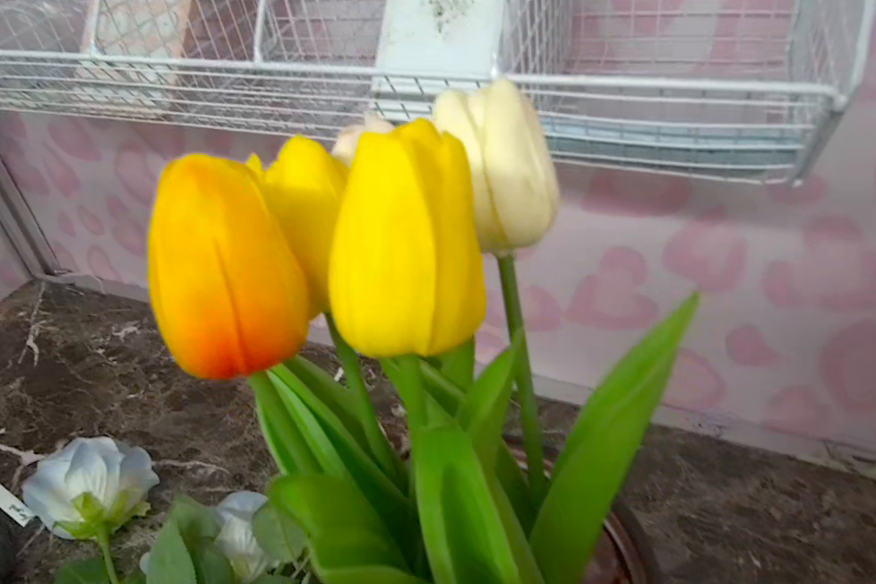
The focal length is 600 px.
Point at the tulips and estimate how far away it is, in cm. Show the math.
Pixel: (400, 238)
Edge pixels: (332, 244), (476, 233)
Size in the image = sqrt((476 - 332)**2 + (244 - 233)**2) = 144 px
Physical size ~ 2.8 cm
Depth = focal length * physical size / size in the image = 600 * 2.8 / 144 = 11.7 cm
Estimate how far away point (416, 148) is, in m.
0.109
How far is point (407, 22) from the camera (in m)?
0.273
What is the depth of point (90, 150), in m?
0.645
